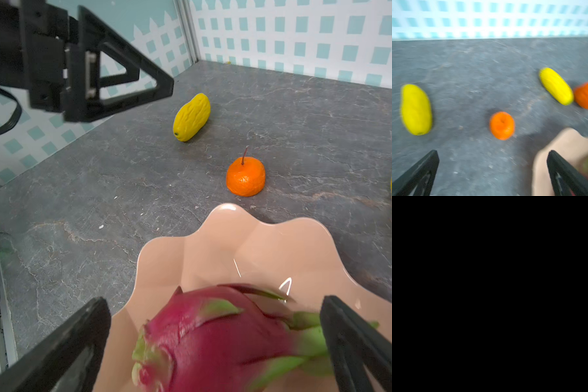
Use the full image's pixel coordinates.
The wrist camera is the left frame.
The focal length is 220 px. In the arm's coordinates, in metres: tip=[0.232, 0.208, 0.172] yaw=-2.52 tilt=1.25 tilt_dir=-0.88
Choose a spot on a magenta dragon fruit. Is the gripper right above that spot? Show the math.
Magenta dragon fruit: at (212, 335)
Where the gripper would land: (237, 352)
Error right in the picture ≈ -0.016 m
Error up in the picture ≈ 0.008 m
Picture right, in the arm's axes = (cos(yaw), sin(yaw)) = (cos(-2.52), sin(-2.52)) = (-0.813, -0.582)
Picture up, in the arm's axes = (-sin(yaw), cos(yaw)) = (0.582, -0.813)
Move = error right × picture right + error up × picture up = -0.016 × (-0.813, -0.582) + 0.008 × (0.582, -0.813) = (0.018, 0.003) m
Goal = tip + move = (0.232, 0.208) + (0.018, 0.003) = (0.250, 0.211) m
Length of the move = √(0.018² + 0.003²) = 0.018 m
Lined up (within 0.02 m)? 0.018 < 0.02, so yes
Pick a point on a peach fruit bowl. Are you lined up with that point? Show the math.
Peach fruit bowl: at (229, 214)
Where the gripper would land: (237, 352)
Error right in the picture ≈ -0.002 m
Error up in the picture ≈ 0.128 m
Picture right, in the arm's axes = (cos(yaw), sin(yaw)) = (cos(-2.52), sin(-2.52)) = (-0.813, -0.582)
Picture up, in the arm's axes = (-sin(yaw), cos(yaw)) = (0.582, -0.813)
Move = error right × picture right + error up × picture up = -0.002 × (-0.813, -0.582) + 0.128 × (0.582, -0.813) = (0.076, -0.103) m
Goal = tip + move = (0.232, 0.208) + (0.076, -0.103) = (0.308, 0.105) m
Length of the move = √(0.076² + (-0.103)²) = 0.128 m
Lined up (within 0.02 m)? 0.128 ≥ 0.02, so no
